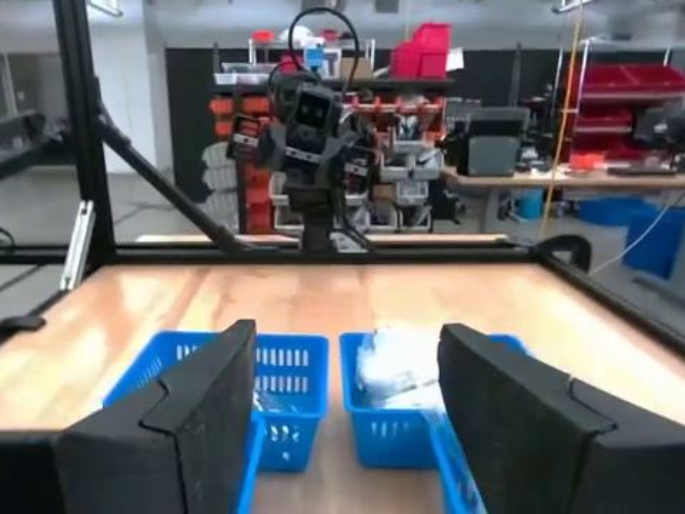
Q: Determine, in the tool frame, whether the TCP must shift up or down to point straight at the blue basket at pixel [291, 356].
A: Down.
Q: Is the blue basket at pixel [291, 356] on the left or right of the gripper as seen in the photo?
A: Left.
